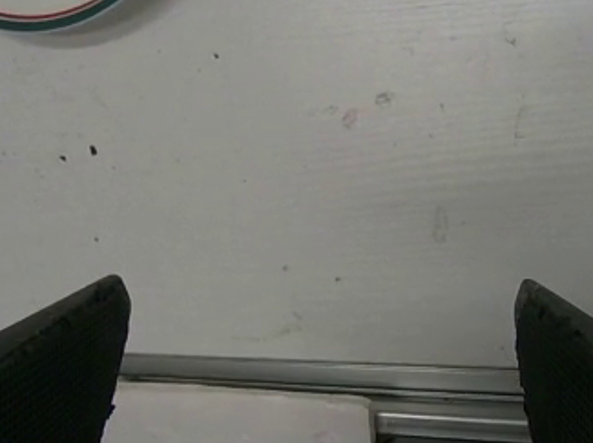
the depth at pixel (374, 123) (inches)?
10.5 inches

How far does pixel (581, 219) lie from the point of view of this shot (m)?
0.247 metres

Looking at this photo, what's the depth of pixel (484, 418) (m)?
0.279 metres

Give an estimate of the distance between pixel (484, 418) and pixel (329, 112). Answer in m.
0.135 metres

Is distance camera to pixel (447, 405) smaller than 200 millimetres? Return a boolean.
false

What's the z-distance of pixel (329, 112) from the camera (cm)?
27.2 centimetres

